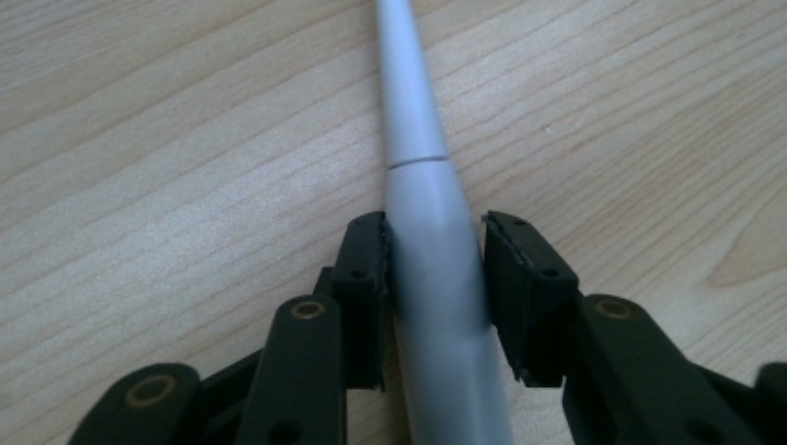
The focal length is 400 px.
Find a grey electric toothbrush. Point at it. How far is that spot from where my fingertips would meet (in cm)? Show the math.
Where the fingertips would meet: pixel (429, 229), depth ≈ 11.2 cm
Grey electric toothbrush: pixel (429, 251), depth ≈ 8.5 cm
Ahead = object depth − fingertip depth = 8.5 − 11.2 = -2.7 cm
Right of the fingertips ≈ -0.2 cm
Down from the fingertips ≈ 0.4 cm
Distance = √(ahead² + right² + down²) = √((-2.7)² + (-0.2)² + 0.4²) = 2.7 cm
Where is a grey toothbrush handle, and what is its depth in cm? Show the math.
Pixel: (437, 306)
Edge pixels: (390, 230), (469, 218)
Size in pixels = √((469 − 390)² + (230 − 218)²) = 80 px
Physical size ≈ 1.8 cm
Distance from the camera = focal length × physical size ÷ size in pixels = 400 × 1.8 ÷ 80 = 9.0 cm
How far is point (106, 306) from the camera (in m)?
0.107
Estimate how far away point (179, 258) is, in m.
0.108
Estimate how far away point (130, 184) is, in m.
0.108
